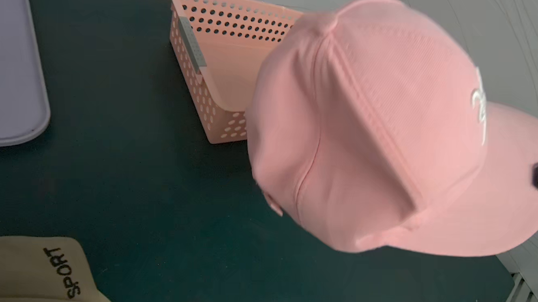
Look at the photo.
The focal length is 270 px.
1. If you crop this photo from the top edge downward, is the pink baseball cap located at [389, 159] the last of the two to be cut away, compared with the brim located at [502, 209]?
no
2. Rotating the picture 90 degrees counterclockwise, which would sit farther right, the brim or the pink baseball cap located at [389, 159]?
the brim
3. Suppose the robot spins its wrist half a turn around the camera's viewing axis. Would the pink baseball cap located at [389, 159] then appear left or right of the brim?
right
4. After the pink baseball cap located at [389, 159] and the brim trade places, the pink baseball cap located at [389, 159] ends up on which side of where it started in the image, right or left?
right
